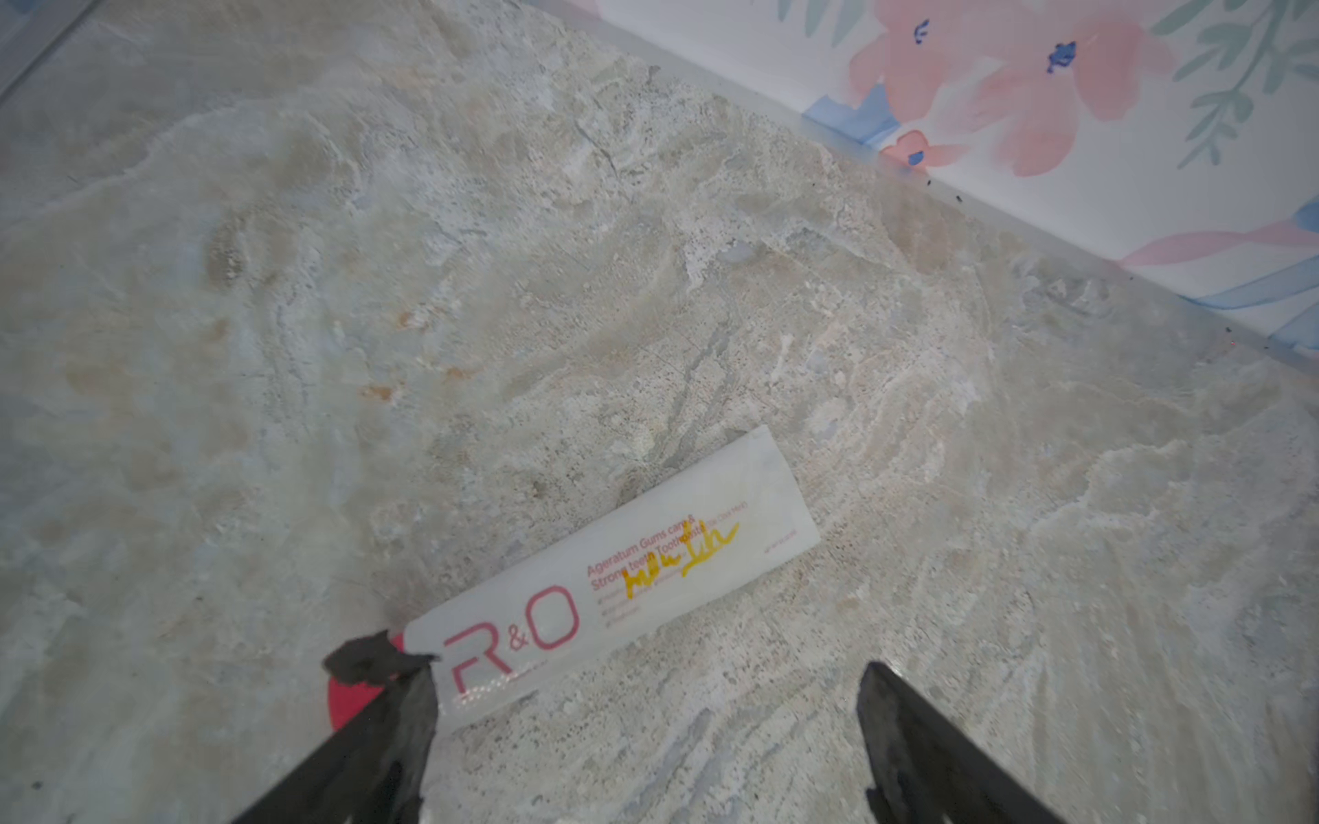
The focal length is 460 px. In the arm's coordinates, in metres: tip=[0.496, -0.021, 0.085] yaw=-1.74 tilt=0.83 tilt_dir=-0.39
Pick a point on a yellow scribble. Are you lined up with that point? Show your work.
Yellow scribble: pixel (679, 564)
Going straight down, the gripper lands at: (616, 647)
Gap right in the image: about 0.020 m
Gap up in the image: about 0.023 m
Image right, in the arm's axes = (cos(yaw), sin(yaw)) = (cos(-1.74), sin(-1.74)) = (-0.168, -0.986)
Image up, in the arm's axes = (-sin(yaw), cos(yaw)) = (0.986, -0.168)
Move = gap right * image right + gap up * image up = 0.020 * (-0.168, -0.986) + 0.023 * (0.986, -0.168) = (0.019, -0.024) m
New position = tip + move = (0.496, -0.021) + (0.019, -0.024) = (0.515, -0.045) m
Length of the move = sqrt(0.019^2 + (-0.024)^2) = 0.031 m
Lined up (within 0.02 m)? 0.031 >= 0.02, so no
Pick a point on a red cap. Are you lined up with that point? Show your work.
Red cap: pixel (339, 703)
Going straight down, the gripper lands at: (616, 647)
Gap right in the image: about -0.071 m
Gap up in the image: about -0.009 m
Image right, in the arm's axes = (cos(yaw), sin(yaw)) = (cos(-1.74), sin(-1.74)) = (-0.168, -0.986)
Image up, in the arm's axes = (-sin(yaw), cos(yaw)) = (0.986, -0.168)
Move = gap right * image right + gap up * image up = -0.071 * (-0.168, -0.986) + (-0.009) * (0.986, -0.168) = (0.003, 0.072) m
New position = tip + move = (0.496, -0.021) + (0.003, 0.072) = (0.499, 0.051) m
Length of the move = sqrt(0.003^2 + 0.072^2) = 0.072 m
Lined up (within 0.02 m)? 0.072 >= 0.02, so no
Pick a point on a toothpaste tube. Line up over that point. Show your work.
Toothpaste tube: pixel (615, 577)
Going straight down, the gripper lands at: (616, 647)
Gap right in the image: about -0.001 m
Gap up in the image: about 0.019 m
Image right, in the arm's axes = (cos(yaw), sin(yaw)) = (cos(-1.74), sin(-1.74)) = (-0.168, -0.986)
Image up, in the arm's axes = (-sin(yaw), cos(yaw)) = (0.986, -0.168)
Move = gap right * image right + gap up * image up = -0.001 * (-0.168, -0.986) + 0.019 * (0.986, -0.168) = (0.019, -0.002) m
New position = tip + move = (0.496, -0.021) + (0.019, -0.002) = (0.515, -0.023) m
Length of the move = sqrt(0.019^2 + (-0.002)^2) = 0.019 m
Lined up before the move (within 0.02 m)? 0.019 < 0.02, so yes
